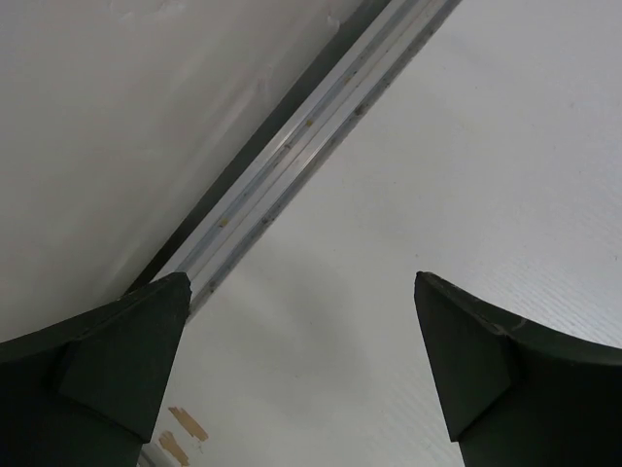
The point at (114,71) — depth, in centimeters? About 19.2 cm.
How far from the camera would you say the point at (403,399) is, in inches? About 9.0 in.
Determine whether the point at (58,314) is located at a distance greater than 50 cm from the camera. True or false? False.
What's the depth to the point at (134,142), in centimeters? About 23.2 cm.
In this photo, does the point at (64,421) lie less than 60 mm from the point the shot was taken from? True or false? False.
